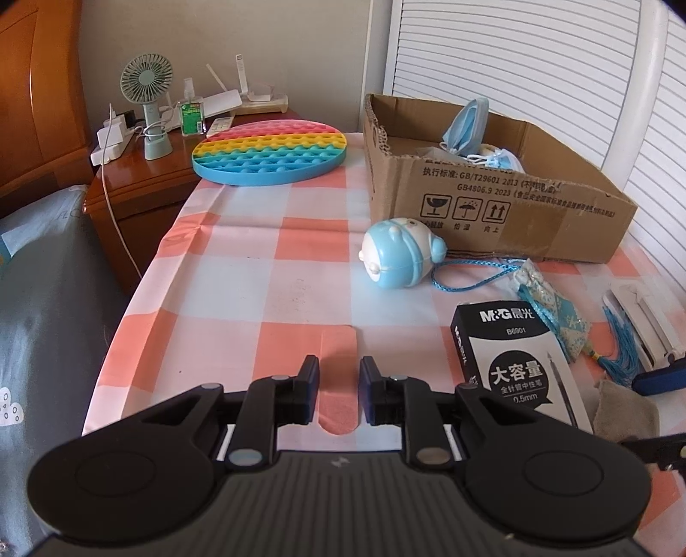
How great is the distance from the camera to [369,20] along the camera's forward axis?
71.7cm

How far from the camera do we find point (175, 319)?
0.606 feet

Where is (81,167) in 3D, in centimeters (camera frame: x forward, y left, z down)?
(48.2, 55.1, -25.9)

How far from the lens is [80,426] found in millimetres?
275

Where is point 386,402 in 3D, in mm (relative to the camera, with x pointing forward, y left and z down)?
(99, -16, 38)

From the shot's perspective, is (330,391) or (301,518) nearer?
(301,518)

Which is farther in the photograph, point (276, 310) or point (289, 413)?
point (276, 310)

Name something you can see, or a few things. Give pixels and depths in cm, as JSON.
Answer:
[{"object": "cardboard box", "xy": [492, 205], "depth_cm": 20.7}, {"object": "nightstand", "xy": [141, 171], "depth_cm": 46.4}, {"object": "rainbow pop mat", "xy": [270, 152], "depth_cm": 34.0}]

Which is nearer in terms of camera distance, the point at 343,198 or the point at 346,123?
the point at 343,198

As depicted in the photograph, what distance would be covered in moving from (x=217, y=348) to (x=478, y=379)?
0.478 feet

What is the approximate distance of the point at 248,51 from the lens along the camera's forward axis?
67.1cm

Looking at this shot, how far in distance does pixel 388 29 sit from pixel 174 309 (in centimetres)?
101.5

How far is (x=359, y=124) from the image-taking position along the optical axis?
984 mm

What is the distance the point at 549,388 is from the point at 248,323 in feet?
0.587

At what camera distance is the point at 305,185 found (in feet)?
1.027

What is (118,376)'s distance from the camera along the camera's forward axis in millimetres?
153

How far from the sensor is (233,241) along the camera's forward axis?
24.1cm

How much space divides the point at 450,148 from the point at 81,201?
645 millimetres
